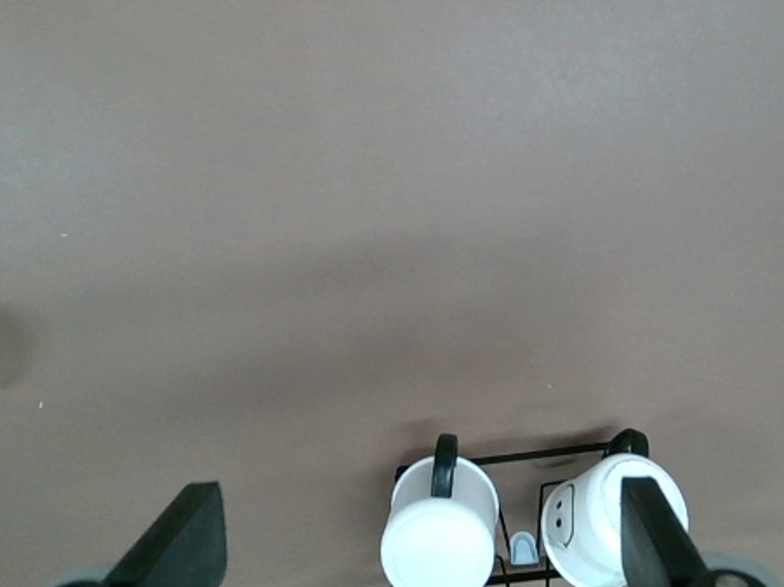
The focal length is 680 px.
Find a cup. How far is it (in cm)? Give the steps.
Pixel: (438, 537)
Edges: (390, 516), (494, 525)
Apparent size = √((494 − 390)² + (525 − 516)²) = 104 px
Physical size ≈ 8.0 cm
Distance = focal length × physical size ÷ apparent size = 680 × 8.0 ÷ 104 = 52.3 cm
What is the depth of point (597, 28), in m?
0.593
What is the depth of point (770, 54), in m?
0.593
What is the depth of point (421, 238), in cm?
62.6
